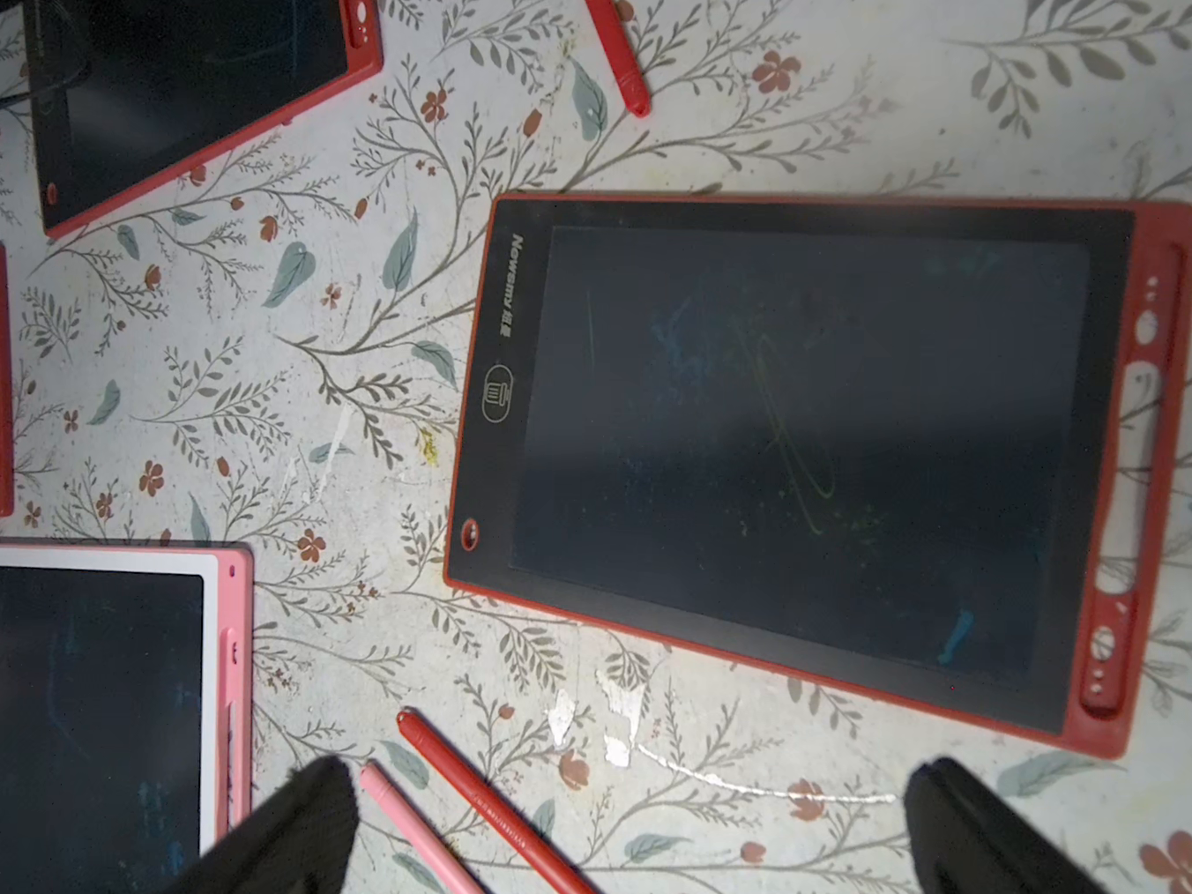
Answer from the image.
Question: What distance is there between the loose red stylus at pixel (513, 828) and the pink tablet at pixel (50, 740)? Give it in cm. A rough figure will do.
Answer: 26 cm

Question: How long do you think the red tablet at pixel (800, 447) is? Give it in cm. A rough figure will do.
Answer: 23 cm

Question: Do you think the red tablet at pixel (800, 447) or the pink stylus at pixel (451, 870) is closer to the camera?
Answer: the red tablet

